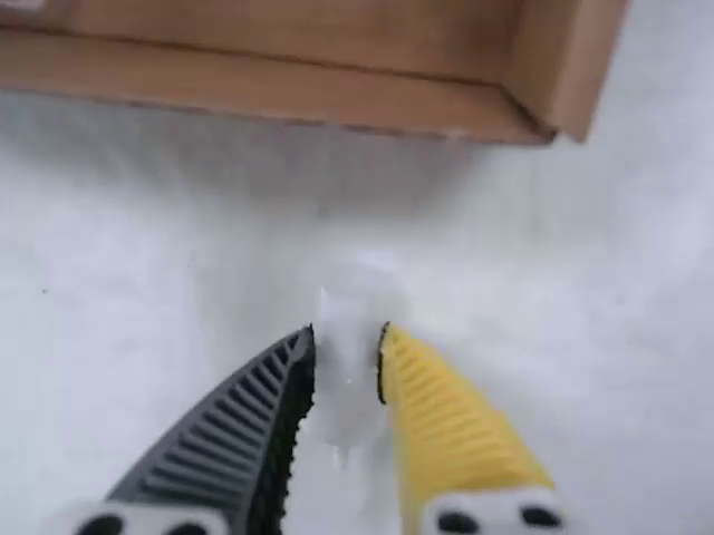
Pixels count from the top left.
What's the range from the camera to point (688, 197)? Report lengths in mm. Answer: 109 millimeters.
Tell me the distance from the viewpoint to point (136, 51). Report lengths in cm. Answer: 11.7 centimeters.
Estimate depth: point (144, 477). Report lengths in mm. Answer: 83 millimeters.
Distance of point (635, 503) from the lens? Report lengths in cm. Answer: 14.4 centimeters.
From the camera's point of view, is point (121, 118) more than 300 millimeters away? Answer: No.
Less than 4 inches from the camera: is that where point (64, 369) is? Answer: No.
